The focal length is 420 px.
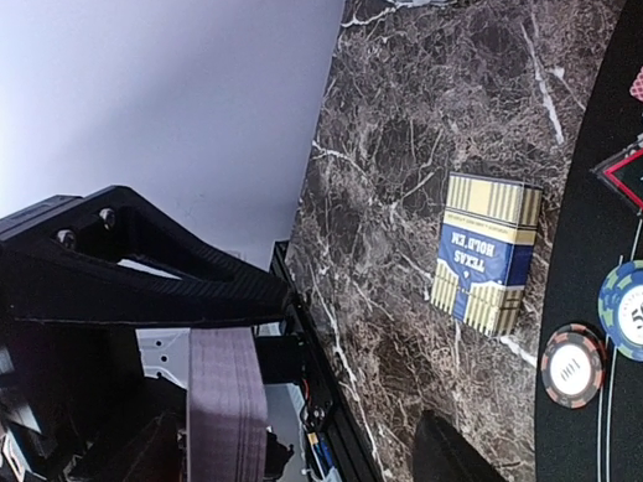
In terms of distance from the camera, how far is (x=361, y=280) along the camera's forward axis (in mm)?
420

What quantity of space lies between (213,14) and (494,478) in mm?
552

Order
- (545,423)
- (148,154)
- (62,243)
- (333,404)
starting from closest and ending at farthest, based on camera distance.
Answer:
(62,243)
(545,423)
(333,404)
(148,154)

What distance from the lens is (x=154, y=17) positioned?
0.453m

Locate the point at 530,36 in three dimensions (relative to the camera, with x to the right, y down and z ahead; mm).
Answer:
(132, -124, 220)

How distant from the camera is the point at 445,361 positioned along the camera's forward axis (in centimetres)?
29.4

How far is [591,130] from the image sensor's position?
0.185 meters

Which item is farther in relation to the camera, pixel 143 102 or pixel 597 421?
pixel 143 102

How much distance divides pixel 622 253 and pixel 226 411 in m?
0.189

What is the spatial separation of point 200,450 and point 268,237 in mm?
608

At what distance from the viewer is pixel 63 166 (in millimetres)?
514

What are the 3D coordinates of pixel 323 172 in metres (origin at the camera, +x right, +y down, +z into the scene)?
(0.003, -0.084, 0.518)

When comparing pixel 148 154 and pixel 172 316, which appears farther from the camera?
pixel 148 154

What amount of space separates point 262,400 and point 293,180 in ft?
1.877

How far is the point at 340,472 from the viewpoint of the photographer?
1.409 feet

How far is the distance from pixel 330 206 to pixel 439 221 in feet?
0.675

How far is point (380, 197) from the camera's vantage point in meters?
0.392

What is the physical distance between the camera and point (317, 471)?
476 millimetres

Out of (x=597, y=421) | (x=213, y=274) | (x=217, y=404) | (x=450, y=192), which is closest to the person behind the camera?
(x=217, y=404)

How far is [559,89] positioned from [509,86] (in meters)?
0.042

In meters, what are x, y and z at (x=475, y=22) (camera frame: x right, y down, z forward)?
(0.114, -0.156, 0.266)

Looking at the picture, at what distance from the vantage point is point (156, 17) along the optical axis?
0.454 meters

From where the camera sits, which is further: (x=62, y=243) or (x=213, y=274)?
(x=213, y=274)
